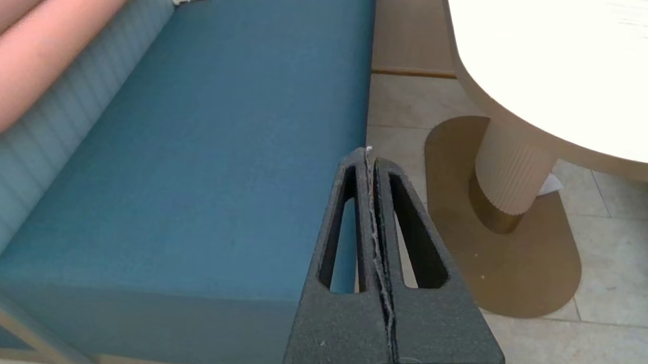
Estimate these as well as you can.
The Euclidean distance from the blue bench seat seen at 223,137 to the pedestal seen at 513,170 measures 26in.
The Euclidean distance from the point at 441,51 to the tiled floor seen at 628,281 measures 36in.
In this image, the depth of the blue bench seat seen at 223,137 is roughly 27in.
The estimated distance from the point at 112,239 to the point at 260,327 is 9in.
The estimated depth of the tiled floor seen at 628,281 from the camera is 42in.
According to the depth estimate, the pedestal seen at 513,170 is 38in from the camera.
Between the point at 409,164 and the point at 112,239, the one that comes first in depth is the point at 112,239.
